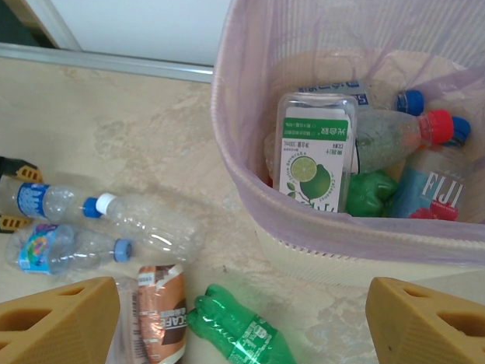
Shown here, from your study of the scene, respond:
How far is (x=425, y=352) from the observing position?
0.220ft

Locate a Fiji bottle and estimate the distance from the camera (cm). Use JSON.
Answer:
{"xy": [436, 194], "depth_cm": 28.8}

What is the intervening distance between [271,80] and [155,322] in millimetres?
301

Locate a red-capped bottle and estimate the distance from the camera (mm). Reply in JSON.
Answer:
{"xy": [390, 136], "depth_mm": 293}

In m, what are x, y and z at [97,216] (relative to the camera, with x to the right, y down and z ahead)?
(-0.217, 0.052, 0.456)

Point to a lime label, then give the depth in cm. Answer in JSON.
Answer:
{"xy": [316, 159], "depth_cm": 25.9}

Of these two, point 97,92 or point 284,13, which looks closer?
point 284,13

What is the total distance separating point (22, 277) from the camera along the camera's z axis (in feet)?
1.46

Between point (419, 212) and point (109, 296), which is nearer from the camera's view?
point (109, 296)

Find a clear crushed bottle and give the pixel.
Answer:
(148, 222)

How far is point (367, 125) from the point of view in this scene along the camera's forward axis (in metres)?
0.29

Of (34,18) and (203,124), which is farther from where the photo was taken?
(34,18)

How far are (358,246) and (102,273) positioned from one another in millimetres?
405

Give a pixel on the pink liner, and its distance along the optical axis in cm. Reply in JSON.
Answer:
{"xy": [226, 113], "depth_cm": 17.5}

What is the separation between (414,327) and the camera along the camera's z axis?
0.231ft

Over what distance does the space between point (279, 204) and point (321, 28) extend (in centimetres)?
22.6

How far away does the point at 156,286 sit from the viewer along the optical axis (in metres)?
0.36

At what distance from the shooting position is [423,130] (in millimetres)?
293

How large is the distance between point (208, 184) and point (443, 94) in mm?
330

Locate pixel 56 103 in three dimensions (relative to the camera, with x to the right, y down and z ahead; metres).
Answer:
(-0.365, -0.155, 0.592)

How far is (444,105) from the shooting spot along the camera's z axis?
0.32 metres

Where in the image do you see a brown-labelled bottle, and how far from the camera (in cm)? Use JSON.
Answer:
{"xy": [160, 311], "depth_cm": 35.6}

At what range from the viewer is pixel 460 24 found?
0.874ft
